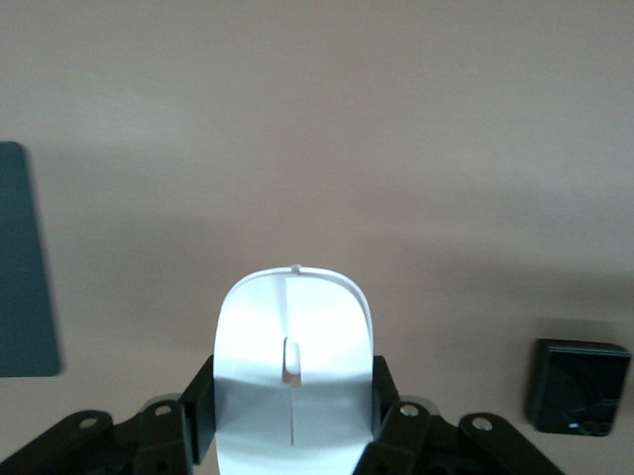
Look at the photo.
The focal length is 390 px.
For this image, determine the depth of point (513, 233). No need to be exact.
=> I'd say 32 cm.
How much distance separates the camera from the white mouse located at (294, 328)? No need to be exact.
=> I'd estimate 13 cm.
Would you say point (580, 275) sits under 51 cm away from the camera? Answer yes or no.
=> Yes.
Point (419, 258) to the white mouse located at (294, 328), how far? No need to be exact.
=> Looks like 22 cm.
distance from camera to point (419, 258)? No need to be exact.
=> About 32 cm.
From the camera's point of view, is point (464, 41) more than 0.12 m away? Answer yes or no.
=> Yes.
